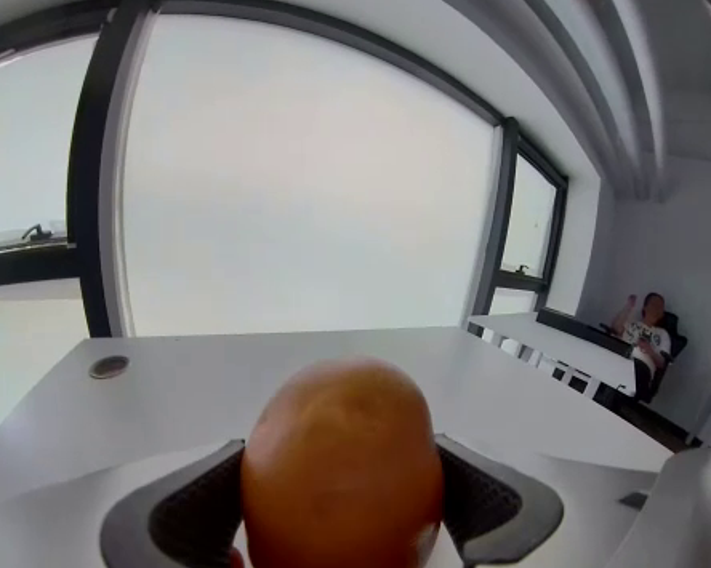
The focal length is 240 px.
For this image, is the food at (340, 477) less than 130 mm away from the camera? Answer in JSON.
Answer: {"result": true}
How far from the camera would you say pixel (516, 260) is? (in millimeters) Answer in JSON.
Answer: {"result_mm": 1437}
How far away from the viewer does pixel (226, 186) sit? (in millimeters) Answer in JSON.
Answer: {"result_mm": 660}
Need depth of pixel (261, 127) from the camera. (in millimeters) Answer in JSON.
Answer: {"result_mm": 670}
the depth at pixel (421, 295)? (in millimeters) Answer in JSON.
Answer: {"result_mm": 1145}
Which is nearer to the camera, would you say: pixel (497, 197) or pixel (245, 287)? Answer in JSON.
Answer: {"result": "pixel (245, 287)"}
